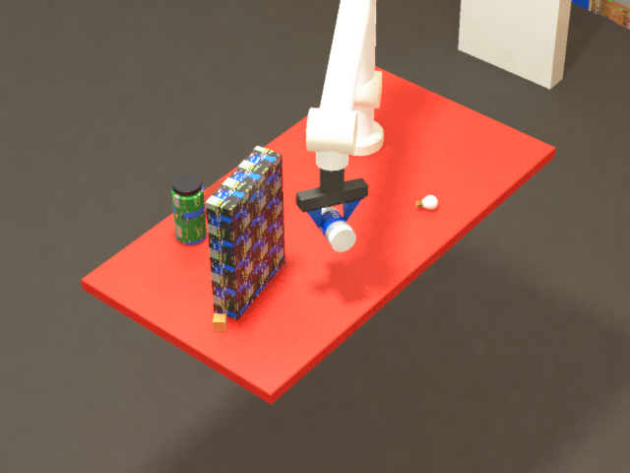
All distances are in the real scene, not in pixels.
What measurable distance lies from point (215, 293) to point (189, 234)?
215 mm

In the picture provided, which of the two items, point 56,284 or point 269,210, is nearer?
point 269,210

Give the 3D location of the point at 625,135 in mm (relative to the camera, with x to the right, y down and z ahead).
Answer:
(999, -325, 5025)

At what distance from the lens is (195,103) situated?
5.180m

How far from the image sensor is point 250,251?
310.2 cm

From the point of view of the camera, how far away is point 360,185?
3.098 metres

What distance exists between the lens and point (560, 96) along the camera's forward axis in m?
5.192

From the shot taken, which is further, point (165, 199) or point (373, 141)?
point (165, 199)

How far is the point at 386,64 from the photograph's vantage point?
5.342 m

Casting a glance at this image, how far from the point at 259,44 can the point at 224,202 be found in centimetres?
253.3

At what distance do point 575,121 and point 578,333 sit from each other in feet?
3.250

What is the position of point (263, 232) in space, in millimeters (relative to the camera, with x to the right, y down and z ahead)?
(-104, -9, 3130)

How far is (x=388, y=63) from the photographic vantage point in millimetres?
5347

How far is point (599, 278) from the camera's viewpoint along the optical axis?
451.0 centimetres

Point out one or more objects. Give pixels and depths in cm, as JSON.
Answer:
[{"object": "box", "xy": [246, 232], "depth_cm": 305.6}]

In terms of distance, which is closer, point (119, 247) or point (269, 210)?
point (269, 210)

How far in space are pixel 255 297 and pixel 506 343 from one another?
1304 mm

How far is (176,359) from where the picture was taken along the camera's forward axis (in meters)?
4.279
